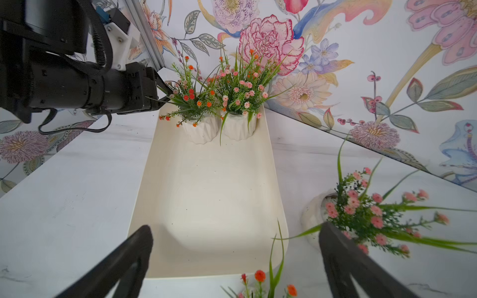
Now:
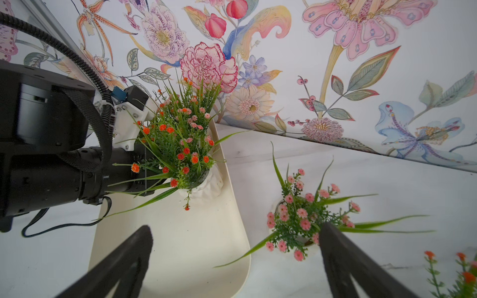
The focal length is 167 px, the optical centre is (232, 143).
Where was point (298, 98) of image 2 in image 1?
[360, 96]
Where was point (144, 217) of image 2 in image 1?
[181, 178]
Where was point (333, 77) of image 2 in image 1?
[414, 80]
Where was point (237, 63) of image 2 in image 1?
[305, 44]
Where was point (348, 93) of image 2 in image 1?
[424, 101]
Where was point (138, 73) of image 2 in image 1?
[192, 37]
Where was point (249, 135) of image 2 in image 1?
[292, 124]
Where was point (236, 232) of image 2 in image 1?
[269, 214]
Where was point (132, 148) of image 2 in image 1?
moved
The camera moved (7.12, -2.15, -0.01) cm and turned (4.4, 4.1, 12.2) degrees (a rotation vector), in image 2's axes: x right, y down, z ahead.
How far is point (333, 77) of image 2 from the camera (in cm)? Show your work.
Match in image 1: (414, 80)
Lens distortion: small
With the camera's turn undone = (414, 80) rotated by (-4.4, -4.1, -12.2) degrees = (371, 66)
Shift in x = 371 - 333 = 38 px
Pixels from centre = 371 - 232 = 139 px
Depth = (focal length · move right - pixels from centre · move ahead) / shift = (167 · 7.12 - 139 · (-0.01)) / 38 = (1189.04 - (-1.39)) / 38 = 1190.43 / 38 = 31.3 cm
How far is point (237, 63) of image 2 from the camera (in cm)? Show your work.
Match in image 1: (305, 44)
Lens distortion: small, but non-square pixels can throw off triangulation
Estimated depth ≈ 35.1 cm
